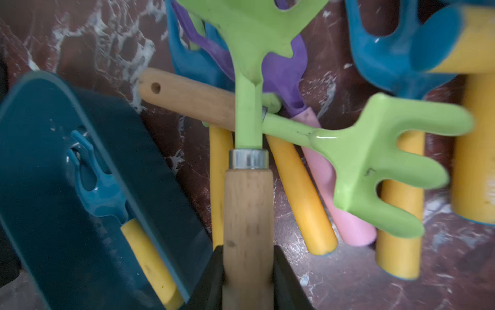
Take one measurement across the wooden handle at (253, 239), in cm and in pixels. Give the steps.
Physical span ≈ 2.1 cm
Endpoints: (224, 239), (273, 239)
Apparent span = 273 − 224 = 49 px
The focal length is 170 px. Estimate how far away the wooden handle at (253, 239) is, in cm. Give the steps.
Depth = focal length × physical span ÷ apparent span = 170 × 2.1 ÷ 49 = 7.3 cm
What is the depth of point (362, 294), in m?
0.154
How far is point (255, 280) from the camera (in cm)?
7.0
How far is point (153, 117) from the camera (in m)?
0.187
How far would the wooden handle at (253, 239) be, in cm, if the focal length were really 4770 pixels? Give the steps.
Depth = focal length × physical span ÷ apparent span = 4770 × 2.1 ÷ 49 = 204.4 cm
